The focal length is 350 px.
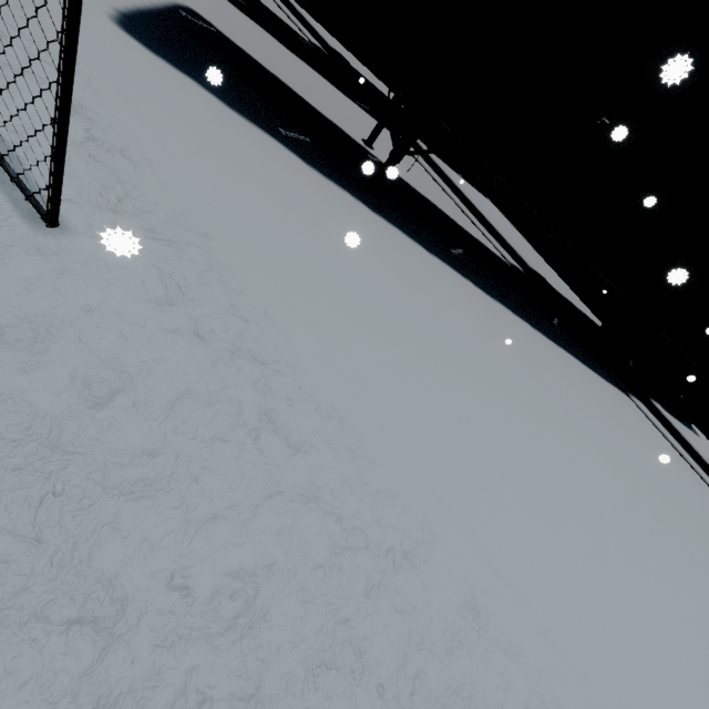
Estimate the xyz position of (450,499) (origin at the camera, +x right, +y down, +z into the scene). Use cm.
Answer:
(76, 114, 280)

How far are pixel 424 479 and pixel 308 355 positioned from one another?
1.32 m

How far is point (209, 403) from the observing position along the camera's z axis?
1.91 m

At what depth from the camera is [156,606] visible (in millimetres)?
1323

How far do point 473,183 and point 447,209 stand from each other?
3.92 meters

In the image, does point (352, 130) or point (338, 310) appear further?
point (352, 130)

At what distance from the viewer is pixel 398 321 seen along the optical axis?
3914mm

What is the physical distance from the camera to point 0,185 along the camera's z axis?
1.91 meters

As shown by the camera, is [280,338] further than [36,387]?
Yes

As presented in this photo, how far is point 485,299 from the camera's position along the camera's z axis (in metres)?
6.34

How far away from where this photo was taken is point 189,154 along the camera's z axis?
11.0ft

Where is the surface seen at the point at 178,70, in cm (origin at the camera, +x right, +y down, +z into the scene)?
(-209, -338, 421)

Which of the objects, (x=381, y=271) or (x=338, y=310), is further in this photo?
(x=381, y=271)

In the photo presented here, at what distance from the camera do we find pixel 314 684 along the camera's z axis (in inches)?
58.4

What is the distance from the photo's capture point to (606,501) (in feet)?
14.8

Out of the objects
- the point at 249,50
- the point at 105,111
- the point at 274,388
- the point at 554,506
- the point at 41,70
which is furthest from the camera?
the point at 249,50

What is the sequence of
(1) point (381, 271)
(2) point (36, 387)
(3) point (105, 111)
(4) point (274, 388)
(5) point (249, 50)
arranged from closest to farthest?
(2) point (36, 387) < (4) point (274, 388) < (3) point (105, 111) < (1) point (381, 271) < (5) point (249, 50)

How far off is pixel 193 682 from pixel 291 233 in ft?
11.1

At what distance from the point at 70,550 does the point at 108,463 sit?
0.32 metres

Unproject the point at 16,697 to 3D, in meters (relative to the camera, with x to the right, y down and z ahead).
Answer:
(-0.98, 1.00, 1.03)

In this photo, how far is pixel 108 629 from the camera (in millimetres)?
1219

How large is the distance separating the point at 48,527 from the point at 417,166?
10.2 metres

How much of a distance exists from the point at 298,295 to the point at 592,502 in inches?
166
